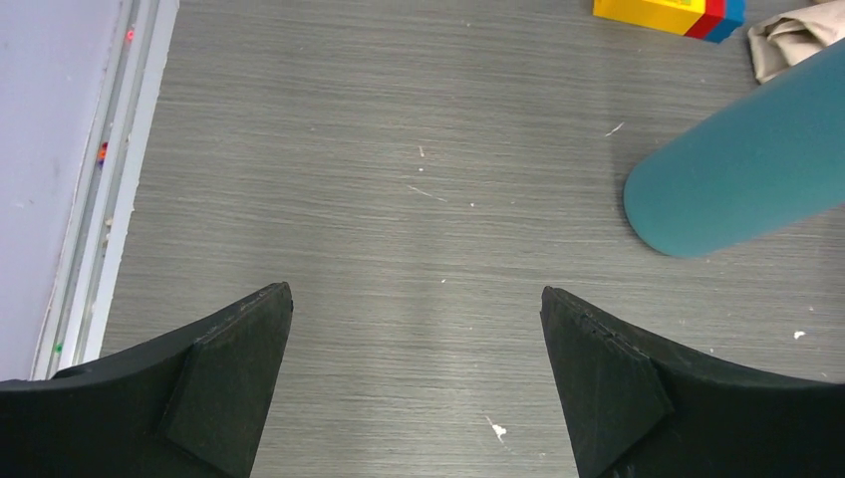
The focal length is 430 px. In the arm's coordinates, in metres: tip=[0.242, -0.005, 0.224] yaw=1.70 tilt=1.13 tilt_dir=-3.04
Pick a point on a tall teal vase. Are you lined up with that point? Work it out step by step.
Tall teal vase: at (749, 173)
Going straight down, the gripper lands at: (403, 329)
Error right in the image ≈ 0.207 m
Error up in the image ≈ 0.084 m
Image right, in the arm's axes = (cos(yaw), sin(yaw)) = (cos(1.70), sin(1.70)) = (-0.129, 0.992)
Image up, in the arm's axes = (-sin(yaw), cos(yaw)) = (-0.992, -0.129)
Move = error right · image right + error up · image up = 0.207 · (-0.129, 0.992) + 0.084 · (-0.992, -0.129) = (-0.110, 0.195) m
Target = tip + move = (0.242, -0.005) + (-0.110, 0.195) = (0.132, 0.190) m
Length of the move = √((-0.110)² + 0.195²) = 0.224 m
Lined up (within 0.02 m)? 0.224 ≥ 0.02, so no
